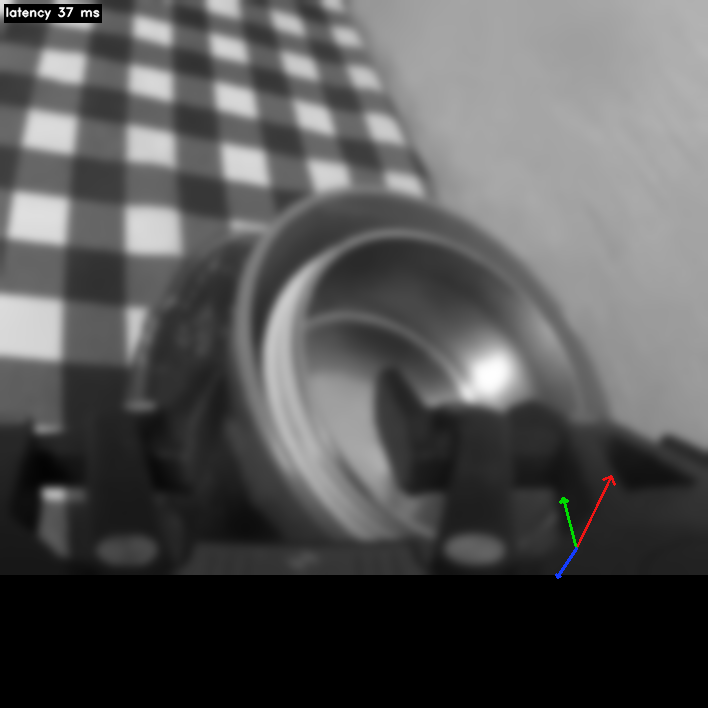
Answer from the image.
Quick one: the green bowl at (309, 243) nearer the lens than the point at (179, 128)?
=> yes
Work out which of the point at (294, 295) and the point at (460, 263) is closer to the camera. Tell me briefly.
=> Closer: the point at (294, 295)
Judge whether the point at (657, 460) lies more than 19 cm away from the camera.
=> no
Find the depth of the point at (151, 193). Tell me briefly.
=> Estimated at 28.1 cm.
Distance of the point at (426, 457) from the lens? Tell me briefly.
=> About 10.0 cm from the camera.
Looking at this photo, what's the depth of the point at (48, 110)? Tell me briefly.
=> 27.2 cm from the camera.
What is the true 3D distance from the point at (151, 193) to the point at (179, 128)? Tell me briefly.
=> approx 5.4 cm
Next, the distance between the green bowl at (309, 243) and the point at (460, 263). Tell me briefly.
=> Roughly 6.4 cm in a straight line.
